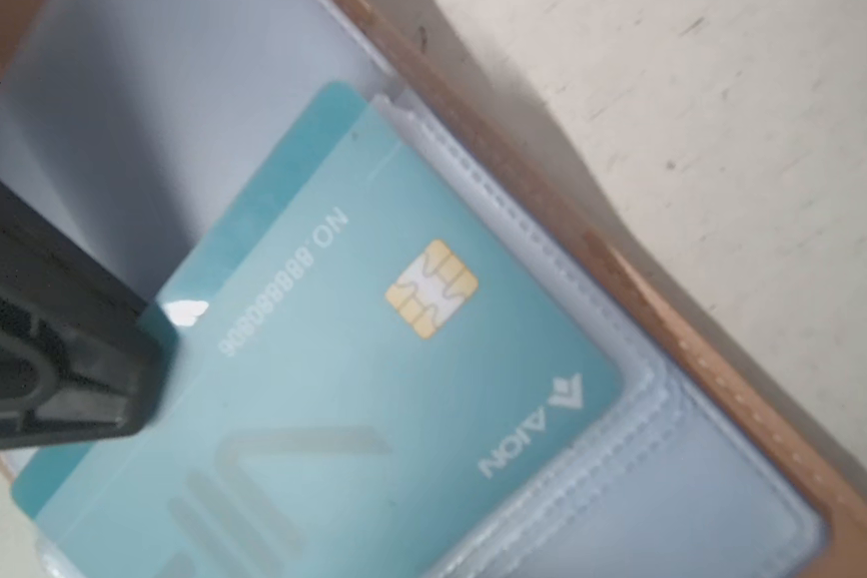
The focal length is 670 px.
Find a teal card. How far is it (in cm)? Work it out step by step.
Pixel: (383, 377)
Edges: (170, 280), (433, 565)
Apparent size = √((433 − 170)² + (565 − 280)²) = 388 px
Real size ≈ 5.5 cm
Distance = focal length × real size ÷ apparent size = 670 × 5.5 ÷ 388 = 9.5 cm
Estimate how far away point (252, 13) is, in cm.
10.5
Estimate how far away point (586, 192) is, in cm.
9.5
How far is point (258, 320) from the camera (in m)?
0.098
